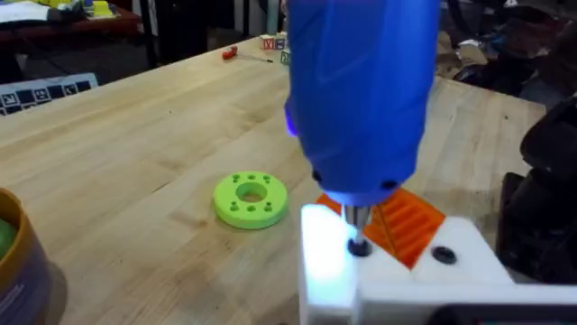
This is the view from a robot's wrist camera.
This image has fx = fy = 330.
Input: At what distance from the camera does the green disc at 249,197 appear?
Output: 41.6 centimeters
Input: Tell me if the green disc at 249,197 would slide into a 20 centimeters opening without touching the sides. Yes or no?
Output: yes
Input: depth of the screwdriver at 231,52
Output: 83.1 centimeters
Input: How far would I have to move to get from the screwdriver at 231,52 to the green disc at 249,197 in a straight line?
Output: 53.5 centimeters
